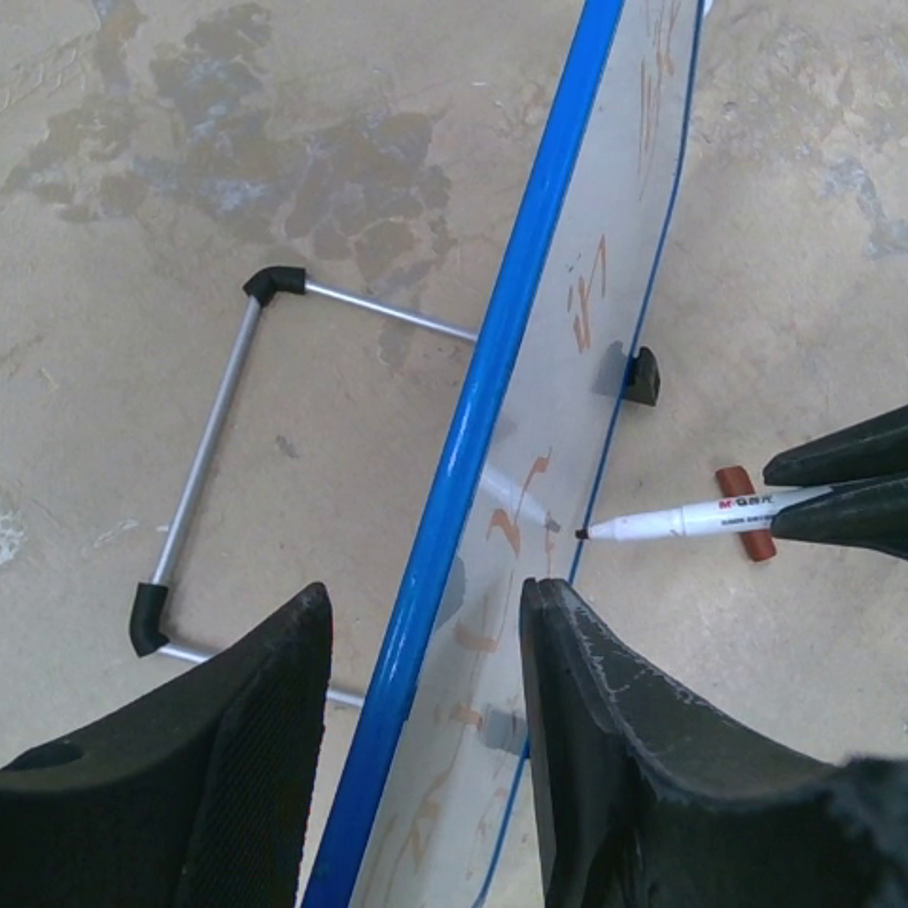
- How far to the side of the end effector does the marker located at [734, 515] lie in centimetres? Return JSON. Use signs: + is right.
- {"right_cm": 7.8}
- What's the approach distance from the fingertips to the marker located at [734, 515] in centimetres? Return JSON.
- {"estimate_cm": 5.8}
